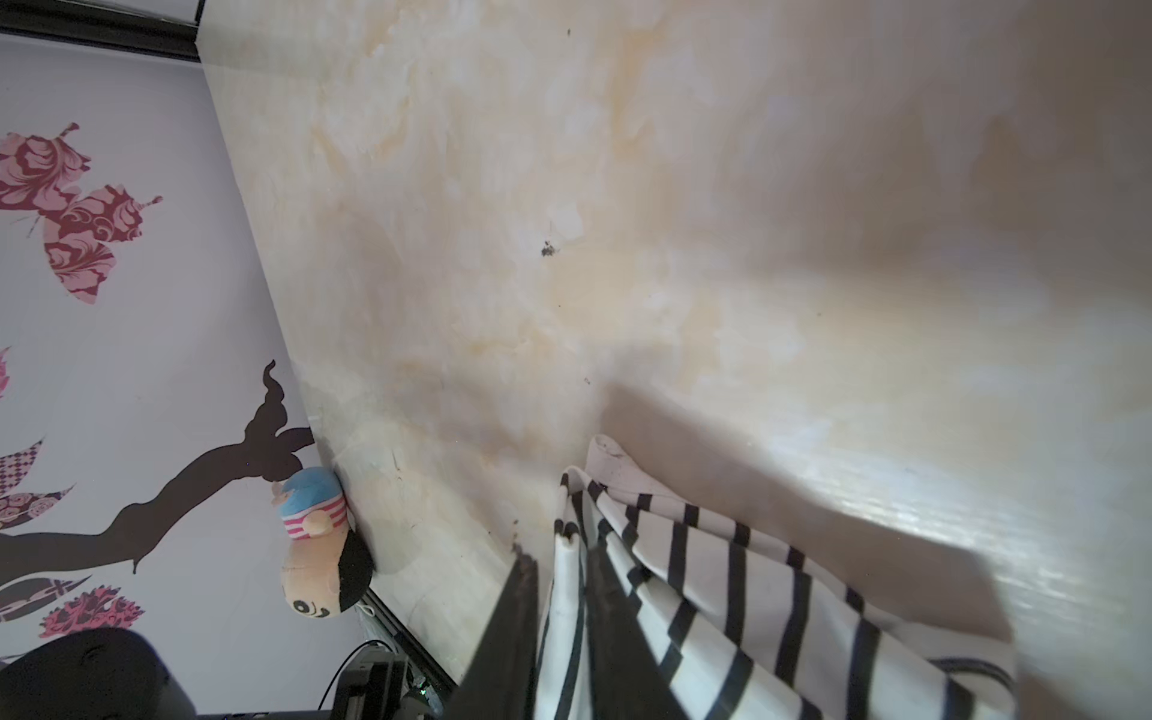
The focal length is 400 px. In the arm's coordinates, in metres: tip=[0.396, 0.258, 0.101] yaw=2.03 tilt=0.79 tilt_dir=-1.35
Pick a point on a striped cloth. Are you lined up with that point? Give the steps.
Striped cloth: at (933, 673)
Going straight down, the gripper lands at: (712, 434)
Offset right in the picture ≈ 0.069 m
Offset up in the picture ≈ -0.031 m
Picture right, in the arm's axes = (cos(yaw), sin(yaw)) = (cos(2.03), sin(2.03)) = (-0.443, 0.896)
Picture up, in the arm's axes = (-sin(yaw), cos(yaw)) = (-0.896, -0.443)
Move = offset right × picture right + offset up × picture up = 0.069 × (-0.443, 0.896) + (-0.031) × (-0.896, -0.443) = (-0.003, 0.076) m
Target = tip + move = (0.396, 0.258) + (-0.003, 0.076) = (0.393, 0.334) m
Distance to move = √((-0.003)² + 0.076²) = 0.076 m
Lined up (within 0.02 m)? 0.076 ≥ 0.02, so no
